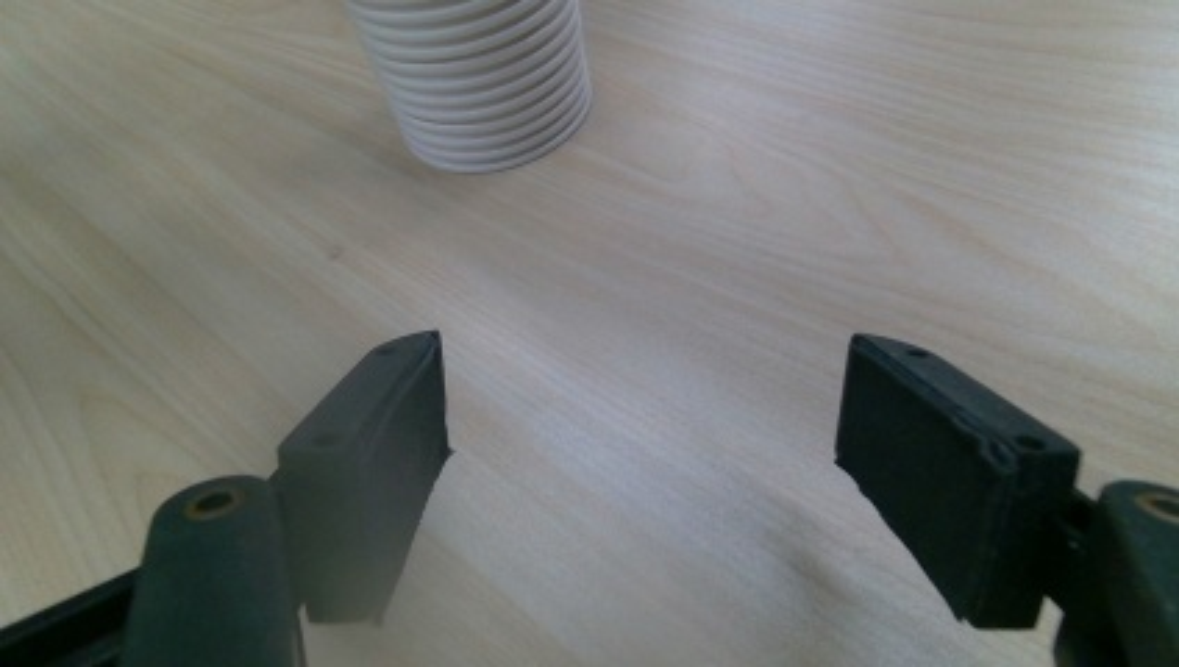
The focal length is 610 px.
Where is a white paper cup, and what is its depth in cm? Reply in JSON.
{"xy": [476, 62], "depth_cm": 17.6}
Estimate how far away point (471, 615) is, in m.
0.13
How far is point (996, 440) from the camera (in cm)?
6.8
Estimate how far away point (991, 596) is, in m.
0.07
